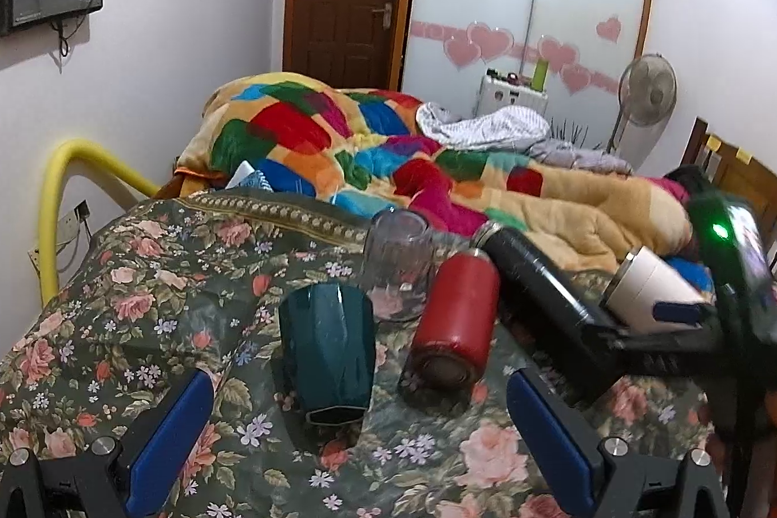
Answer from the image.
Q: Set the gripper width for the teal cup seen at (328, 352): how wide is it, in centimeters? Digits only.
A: 6.6
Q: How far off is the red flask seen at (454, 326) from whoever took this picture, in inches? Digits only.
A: 9.7
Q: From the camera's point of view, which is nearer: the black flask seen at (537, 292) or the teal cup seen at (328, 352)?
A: teal cup
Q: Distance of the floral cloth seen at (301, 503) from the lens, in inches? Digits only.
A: 7.7
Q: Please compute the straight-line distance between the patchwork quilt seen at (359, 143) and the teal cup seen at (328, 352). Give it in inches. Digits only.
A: 28.8
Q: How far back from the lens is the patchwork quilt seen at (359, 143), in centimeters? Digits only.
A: 85.1
